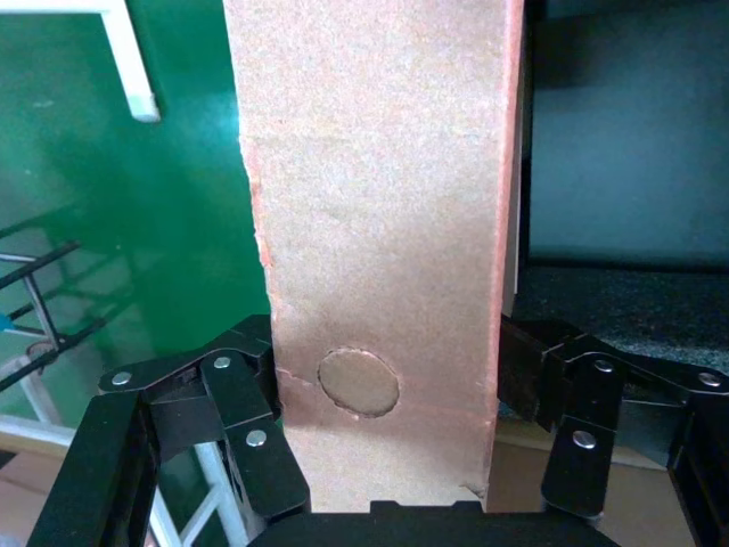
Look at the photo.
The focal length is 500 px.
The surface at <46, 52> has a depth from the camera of 107.9 centimeters.
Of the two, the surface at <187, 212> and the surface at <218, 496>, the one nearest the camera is the surface at <187, 212>.
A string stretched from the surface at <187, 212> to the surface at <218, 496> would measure 85.6 centimeters.
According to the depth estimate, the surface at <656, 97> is 36.1 centimeters from the camera.
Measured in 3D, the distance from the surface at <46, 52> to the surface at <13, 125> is 25.7 centimeters.
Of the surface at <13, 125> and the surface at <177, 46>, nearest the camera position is the surface at <177, 46>.
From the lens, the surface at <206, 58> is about 96.4 centimeters away.
